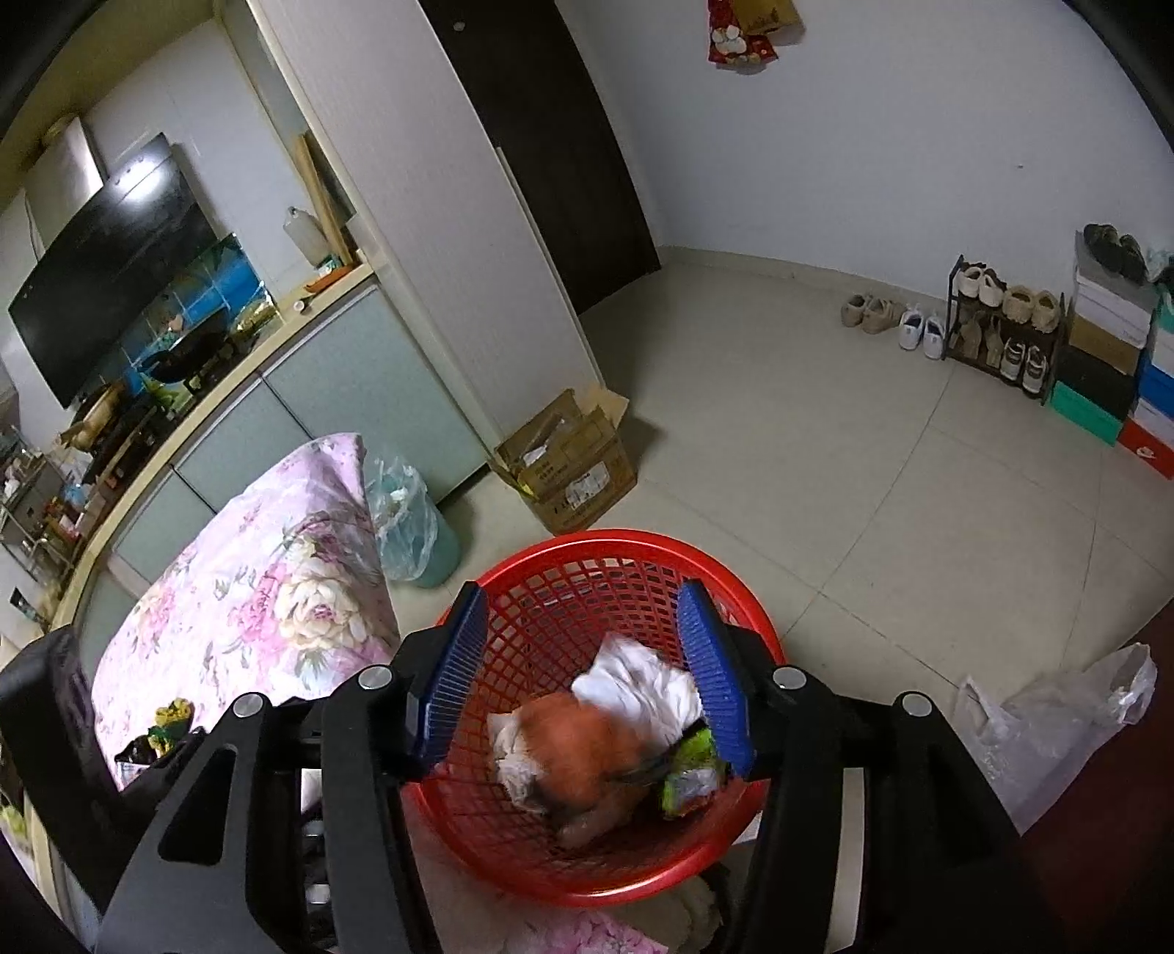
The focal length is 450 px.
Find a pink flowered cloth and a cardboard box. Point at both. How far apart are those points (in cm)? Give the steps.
Pink flowered cloth: at (275, 604), depth ~ 30.4 cm
Cardboard box: at (569, 465), depth ~ 105.0 cm
Difference in the image plane ~ 26.5 cm
Depth difference = 105.0 - 30.4 = 74.6 cm
Total distance = sqrt(difference in the image plane**2 + depth difference**2) = sqrt(26.5**2 + 74.6**2) = 79.2 cm
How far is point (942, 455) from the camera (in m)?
0.883
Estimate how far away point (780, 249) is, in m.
1.616
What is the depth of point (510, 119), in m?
1.435
